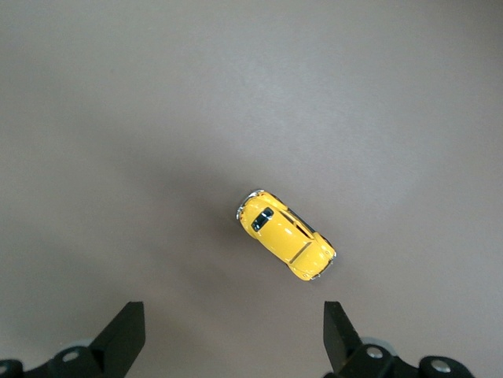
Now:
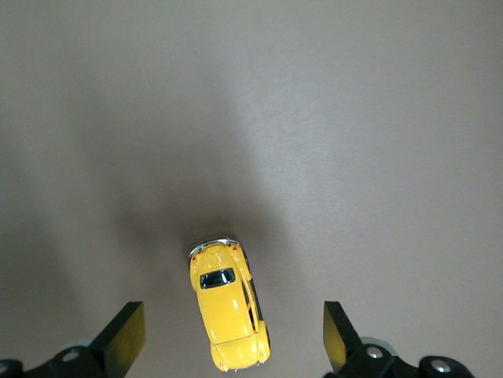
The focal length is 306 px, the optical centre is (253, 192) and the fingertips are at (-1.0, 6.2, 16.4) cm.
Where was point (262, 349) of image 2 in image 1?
[325, 249]
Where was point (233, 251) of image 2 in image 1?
[262, 197]
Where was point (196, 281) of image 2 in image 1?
[250, 230]
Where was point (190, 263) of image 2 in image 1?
[241, 222]
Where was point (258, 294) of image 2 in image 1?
[300, 216]
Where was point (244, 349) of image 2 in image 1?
[314, 257]
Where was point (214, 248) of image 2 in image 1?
[250, 203]
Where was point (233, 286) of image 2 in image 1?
[275, 217]
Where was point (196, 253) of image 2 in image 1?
[240, 214]
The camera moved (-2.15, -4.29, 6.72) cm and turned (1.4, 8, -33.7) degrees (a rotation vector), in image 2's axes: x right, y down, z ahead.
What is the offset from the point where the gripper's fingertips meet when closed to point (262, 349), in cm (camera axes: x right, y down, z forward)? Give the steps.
In image 1: (325, 249)
Lens distortion: small
Without the rotation = (325, 249) rotated by (-1.4, -8, 33.7) degrees = (239, 274)
Disparity in y = 274 − 349 = -75 px
Pixels from centre = 274 − 192 = 82 px
Depth = (focal length × move down − pixels from centre × move ahead) / disparity = (306 × (-4.29) − 82 × 6.72) / (-75) = (-1312.74 − 551.04) / (-75) = -1863.78 / (-75) = 24.9 cm
Right of the camera = (x − centre x) × depth / focal length = (262 − 253) × 24.9 / 306 = 0.7 cm
Down from the camera = (y − centre y) × depth / focal length = (349 − 192) × 24.9 / 306 = 12.8 cm
Offset = (right, down, depth) − fingertips = (0.7, 12.8, 24.9) − (-1.0, 6.2, 16.4) = (1.7, 6.6, 8.5) cm
Between the fingers? no
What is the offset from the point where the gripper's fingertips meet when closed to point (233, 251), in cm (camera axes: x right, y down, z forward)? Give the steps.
In image 1: (262, 197)
Lens distortion: small
Without the rotation = (262, 197) rotated by (-1.4, -8, 33.7) degrees = (215, 196)
Disparity in y = 196 − 251 = -55 px
Pixels from centre = 196 − 192 = 4 px
Depth = (focal length × move down − pixels from centre × move ahead) / disparity = (306 × (-4.29) − 4 × 6.72) / (-55) = (-1312.74 − 26.88) / (-55) = -1339.62 / (-55) = 24.4 cm
Right of the camera = (x − centre x) × depth / focal length = (233 − 253) × 24.4 / 306 = -1.6 cm
Down from the camera = (y − centre y) × depth / focal length = (251 − 192) × 24.4 / 306 = 4.7 cm
Offset = (right, down, depth) − fingertips = (-1.6, 4.7, 24.4) − (-1.0, 6.2, 16.4) = (-0.6, -1.5, 8.0) cm
Between the fingers? no
